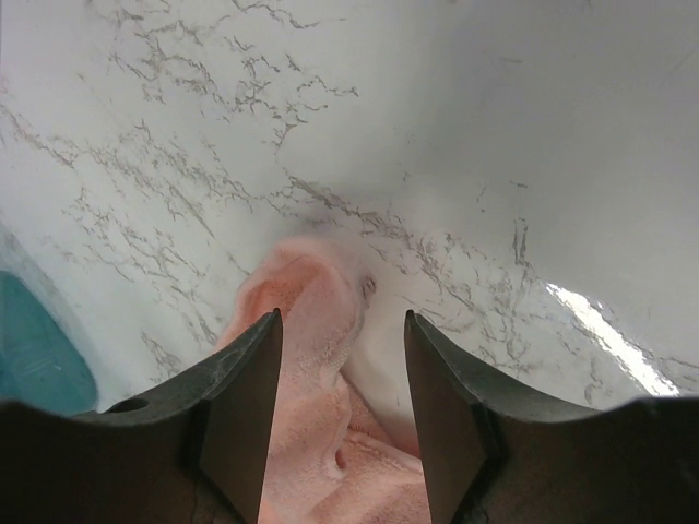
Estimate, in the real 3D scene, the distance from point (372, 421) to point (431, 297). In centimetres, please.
8.4 cm
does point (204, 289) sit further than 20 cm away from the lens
yes
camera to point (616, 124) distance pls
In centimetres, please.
13.4 cm
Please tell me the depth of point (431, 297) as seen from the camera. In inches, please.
7.6 in
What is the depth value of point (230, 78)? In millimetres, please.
211 mm
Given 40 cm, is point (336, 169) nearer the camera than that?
yes
